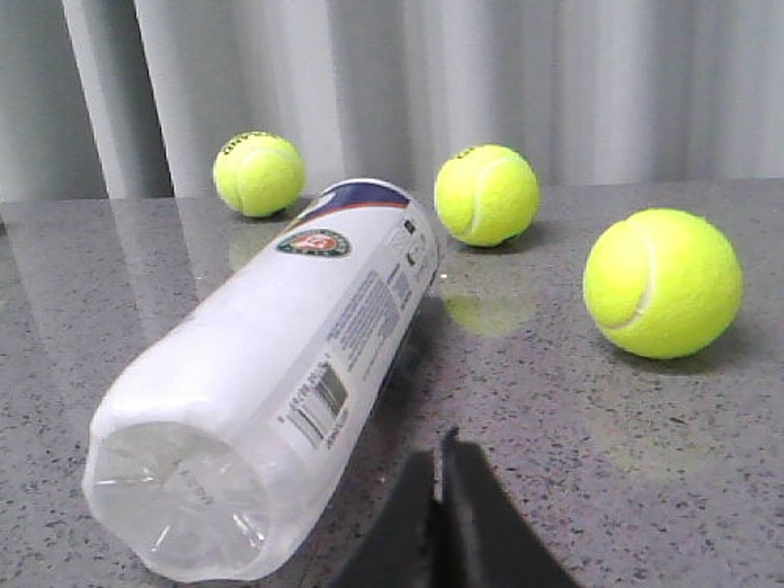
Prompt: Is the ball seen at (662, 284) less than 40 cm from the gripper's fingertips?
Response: yes

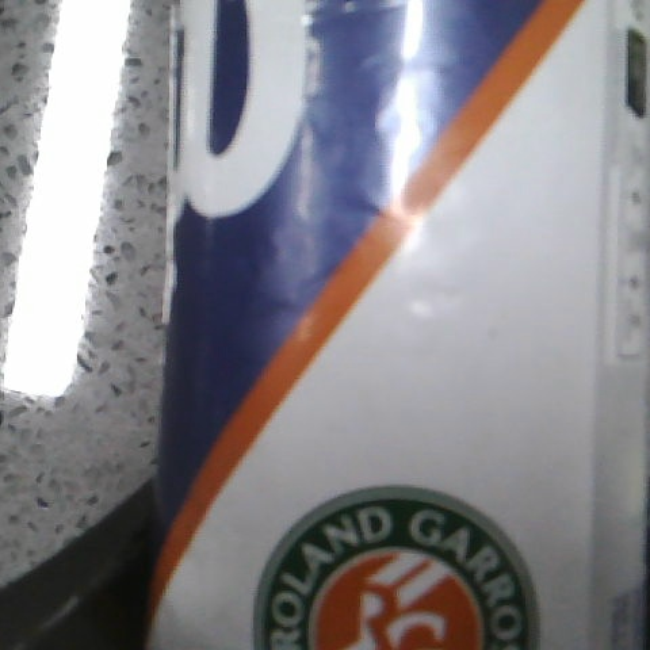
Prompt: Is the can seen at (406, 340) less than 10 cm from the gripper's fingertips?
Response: yes

